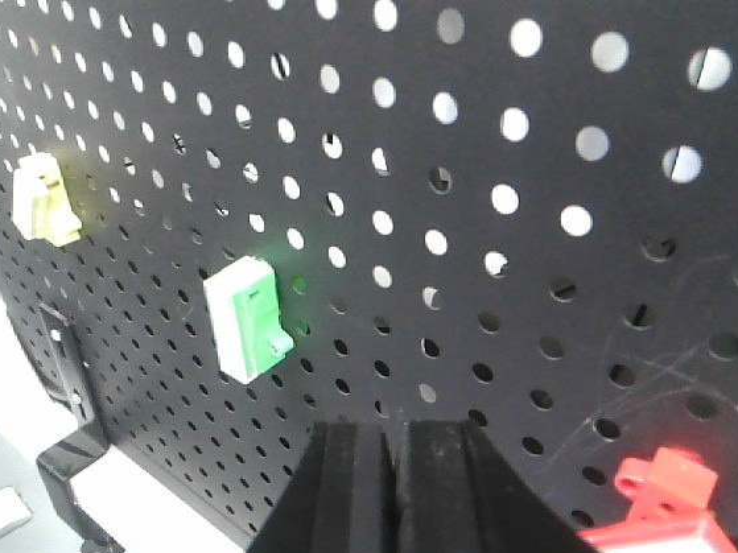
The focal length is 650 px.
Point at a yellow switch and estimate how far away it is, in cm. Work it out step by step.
Pixel: (42, 214)
Edges: (22, 158), (56, 246)
Apparent span = √((56 − 22)² + (246 − 158)²) = 94 px
Real span ≈ 3.7 cm
Distance = focal length × real span ÷ apparent span = 650 × 3.7 ÷ 94 = 25.6 cm
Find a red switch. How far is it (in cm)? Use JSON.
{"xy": [671, 544], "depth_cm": 14.8}
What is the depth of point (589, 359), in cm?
15.7
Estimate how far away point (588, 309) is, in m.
0.152
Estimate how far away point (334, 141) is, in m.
0.171
